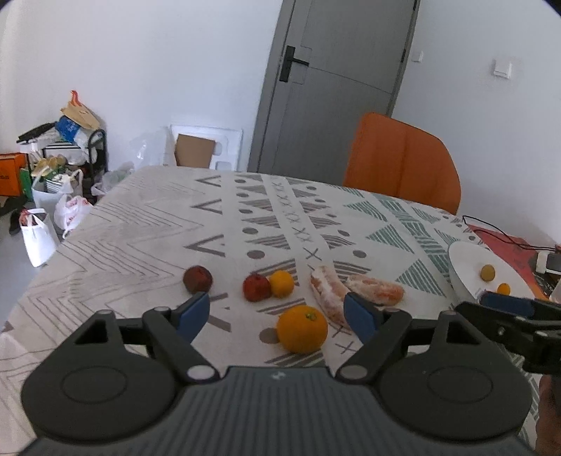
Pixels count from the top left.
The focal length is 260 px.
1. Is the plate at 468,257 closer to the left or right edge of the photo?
Right.
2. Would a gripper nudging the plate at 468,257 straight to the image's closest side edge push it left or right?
Right.
